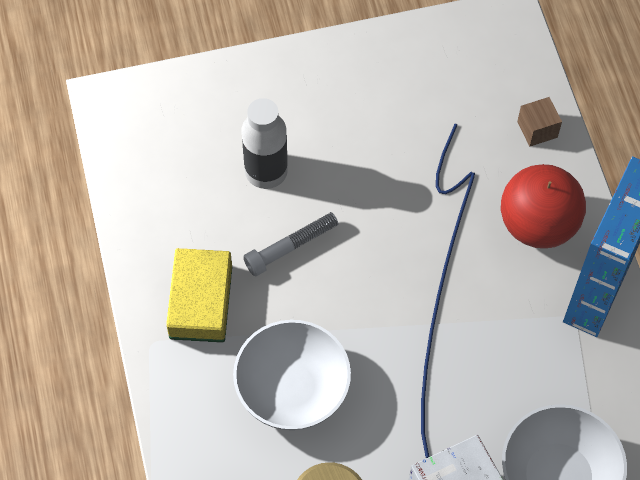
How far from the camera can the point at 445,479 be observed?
1.34 m

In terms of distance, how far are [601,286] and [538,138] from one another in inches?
9.25

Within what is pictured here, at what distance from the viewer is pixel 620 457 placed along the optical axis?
4.602 feet

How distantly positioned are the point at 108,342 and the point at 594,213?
3.346ft

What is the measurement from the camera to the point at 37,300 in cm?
238.6

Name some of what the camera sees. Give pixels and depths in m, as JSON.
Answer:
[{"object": "bowl", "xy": [291, 374], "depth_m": 1.470}, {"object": "bottle", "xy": [264, 145], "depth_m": 1.493}]

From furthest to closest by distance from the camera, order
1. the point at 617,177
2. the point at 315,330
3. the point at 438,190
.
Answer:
the point at 617,177 → the point at 438,190 → the point at 315,330

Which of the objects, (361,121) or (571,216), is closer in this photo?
(571,216)

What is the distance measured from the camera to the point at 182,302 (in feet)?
4.83

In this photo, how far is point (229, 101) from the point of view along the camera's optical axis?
5.299ft

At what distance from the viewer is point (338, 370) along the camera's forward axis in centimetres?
145.8

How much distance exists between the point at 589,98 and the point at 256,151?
118.4 centimetres

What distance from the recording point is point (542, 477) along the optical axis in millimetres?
1424

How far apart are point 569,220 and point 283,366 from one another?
312 mm

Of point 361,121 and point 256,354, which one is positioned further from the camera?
point 361,121

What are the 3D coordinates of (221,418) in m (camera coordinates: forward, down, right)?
(1.454, 0.170, -0.094)

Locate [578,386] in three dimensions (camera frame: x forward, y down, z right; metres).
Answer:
(1.470, 0.141, 0.249)

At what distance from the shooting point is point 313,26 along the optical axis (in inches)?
103.22
